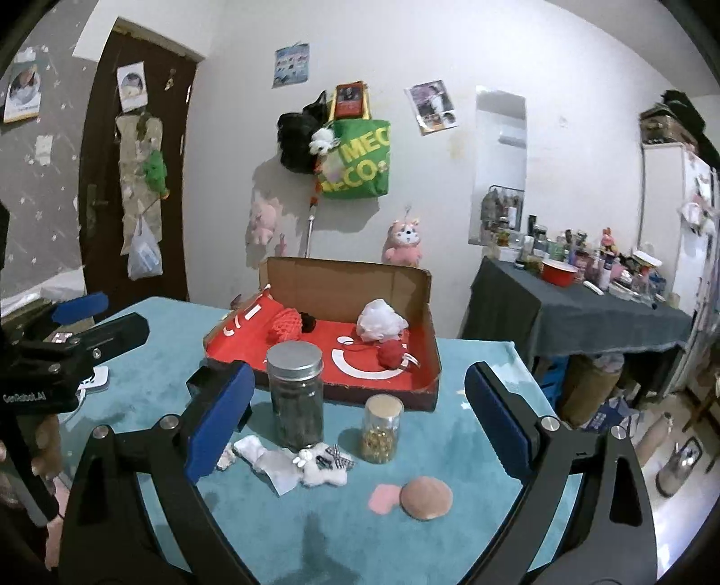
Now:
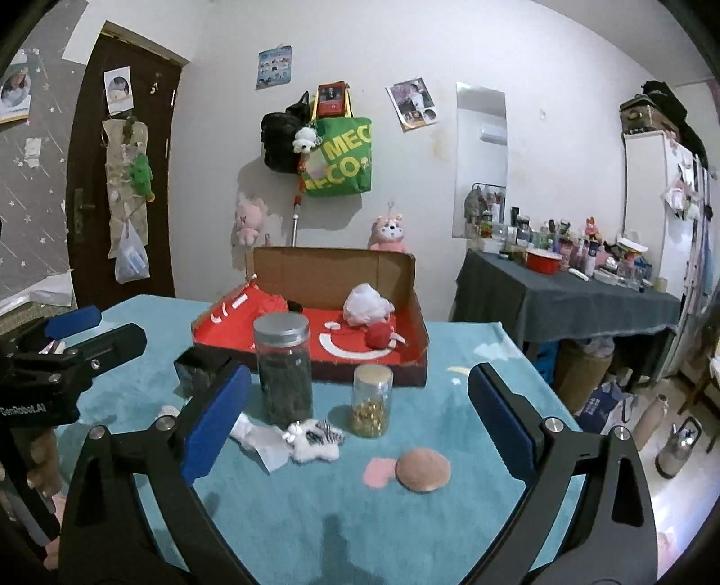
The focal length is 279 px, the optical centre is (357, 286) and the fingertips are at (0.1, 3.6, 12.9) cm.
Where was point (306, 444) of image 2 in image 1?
[315, 469]
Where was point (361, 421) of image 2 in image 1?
[370, 448]
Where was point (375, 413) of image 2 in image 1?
[383, 441]
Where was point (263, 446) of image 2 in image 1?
[274, 471]
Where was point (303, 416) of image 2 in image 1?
[314, 441]
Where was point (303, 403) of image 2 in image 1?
[314, 428]
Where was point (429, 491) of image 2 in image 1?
[430, 519]
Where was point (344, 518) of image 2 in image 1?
[347, 540]
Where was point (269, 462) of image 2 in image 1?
[280, 486]
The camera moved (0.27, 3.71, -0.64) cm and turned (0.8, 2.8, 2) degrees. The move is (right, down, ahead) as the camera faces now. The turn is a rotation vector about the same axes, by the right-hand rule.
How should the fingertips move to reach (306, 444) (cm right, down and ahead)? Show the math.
Match in image 1: (315, 469)
Lens distortion: too large to triangulate
Estimated depth: about 24.4 cm
Right of the camera: about -5.1 cm
Down from the camera: about 15.9 cm
From the fingertips = (right, down, depth) - fingertips = (-5.1, 15.9, 24.4) - (0.1, 3.6, 12.9) = (-5.2, 12.3, 11.5) cm
Between the fingers? no
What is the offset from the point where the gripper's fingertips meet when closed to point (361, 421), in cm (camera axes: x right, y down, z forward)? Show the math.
Match in image 1: (370, 448)
Lens distortion: too large to triangulate
Estimated depth: about 27.0 cm
Right of the camera: about 0.4 cm
Down from the camera: about 14.3 cm
From the fingertips = (right, down, depth) - fingertips = (0.4, 14.3, 27.0) - (0.1, 3.6, 12.9) = (0.3, 10.7, 14.1) cm
Between the fingers? no
